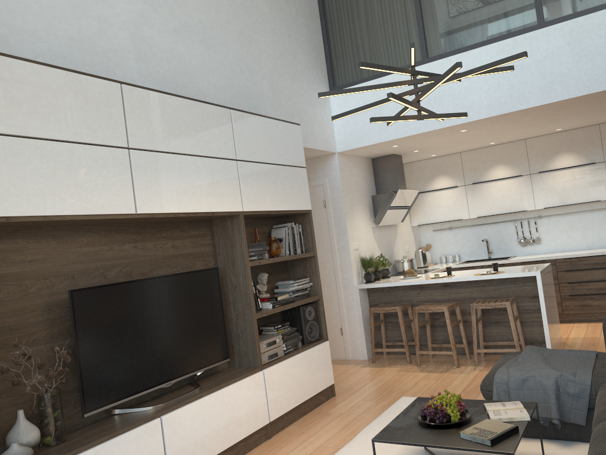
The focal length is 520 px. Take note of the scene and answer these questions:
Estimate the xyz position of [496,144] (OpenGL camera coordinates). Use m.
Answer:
(2.61, 1.12, -7.08)

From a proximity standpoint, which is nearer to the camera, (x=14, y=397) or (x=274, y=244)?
(x=14, y=397)

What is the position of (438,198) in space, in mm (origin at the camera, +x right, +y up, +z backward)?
(1963, 423, -7587)

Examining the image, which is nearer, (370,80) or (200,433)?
(200,433)

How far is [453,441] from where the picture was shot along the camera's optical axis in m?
2.56

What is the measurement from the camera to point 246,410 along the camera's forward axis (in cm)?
367

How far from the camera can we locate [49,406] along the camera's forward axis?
2697 millimetres

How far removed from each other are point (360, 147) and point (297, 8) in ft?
5.46

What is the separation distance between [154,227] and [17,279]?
1011 millimetres

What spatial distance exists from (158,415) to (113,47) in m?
2.39

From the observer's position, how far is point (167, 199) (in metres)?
3.30

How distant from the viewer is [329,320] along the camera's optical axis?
6.23 m

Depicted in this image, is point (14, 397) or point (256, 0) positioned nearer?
point (14, 397)

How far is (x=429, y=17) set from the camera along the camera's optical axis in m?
5.50

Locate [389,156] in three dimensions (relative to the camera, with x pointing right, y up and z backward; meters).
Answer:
(1.12, 0.92, -6.77)

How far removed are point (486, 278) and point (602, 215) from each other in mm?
2631

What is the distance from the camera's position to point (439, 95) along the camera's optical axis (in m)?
5.43

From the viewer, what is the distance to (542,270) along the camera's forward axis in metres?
5.14

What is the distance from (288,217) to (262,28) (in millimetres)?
1874

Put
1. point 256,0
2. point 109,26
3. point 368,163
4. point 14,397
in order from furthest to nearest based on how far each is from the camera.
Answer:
1. point 368,163
2. point 256,0
3. point 109,26
4. point 14,397

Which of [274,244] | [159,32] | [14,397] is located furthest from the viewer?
[274,244]

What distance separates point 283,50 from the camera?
5374 mm

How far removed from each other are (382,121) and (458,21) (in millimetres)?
3175
